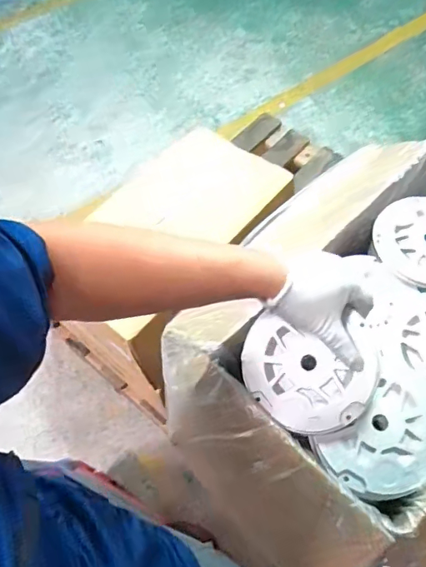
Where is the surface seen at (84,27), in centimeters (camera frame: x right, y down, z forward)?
(-52.9, -106.7, 204.4)

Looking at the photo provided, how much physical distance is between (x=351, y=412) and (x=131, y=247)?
0.866 ft

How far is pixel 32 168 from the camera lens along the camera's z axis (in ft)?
5.476

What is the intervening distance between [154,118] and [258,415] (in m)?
1.509

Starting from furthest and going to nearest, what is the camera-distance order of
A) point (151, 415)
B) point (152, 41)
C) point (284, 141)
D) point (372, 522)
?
point (152, 41), point (284, 141), point (151, 415), point (372, 522)

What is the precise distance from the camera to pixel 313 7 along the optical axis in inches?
79.35

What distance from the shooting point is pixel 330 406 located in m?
0.458

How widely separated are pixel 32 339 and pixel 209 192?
602 millimetres

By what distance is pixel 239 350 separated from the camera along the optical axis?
1.640ft

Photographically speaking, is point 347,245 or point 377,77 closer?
point 347,245

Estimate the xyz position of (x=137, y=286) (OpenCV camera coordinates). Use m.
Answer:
(-0.062, 0.003, 0.402)

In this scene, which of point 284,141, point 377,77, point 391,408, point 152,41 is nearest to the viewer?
point 391,408

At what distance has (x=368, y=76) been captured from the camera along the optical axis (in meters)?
1.775

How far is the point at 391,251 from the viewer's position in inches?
22.62

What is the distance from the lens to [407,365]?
50.1 cm

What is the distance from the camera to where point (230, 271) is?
0.411 m

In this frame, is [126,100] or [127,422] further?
[126,100]

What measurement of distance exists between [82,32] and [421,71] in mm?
1378

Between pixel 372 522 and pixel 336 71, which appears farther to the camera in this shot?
pixel 336 71

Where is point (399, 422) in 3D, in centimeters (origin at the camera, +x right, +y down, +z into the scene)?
(19.3, 14.4, 46.8)

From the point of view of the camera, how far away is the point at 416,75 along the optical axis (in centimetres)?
175.7

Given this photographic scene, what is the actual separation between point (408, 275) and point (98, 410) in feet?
3.125

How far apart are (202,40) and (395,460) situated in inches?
76.34
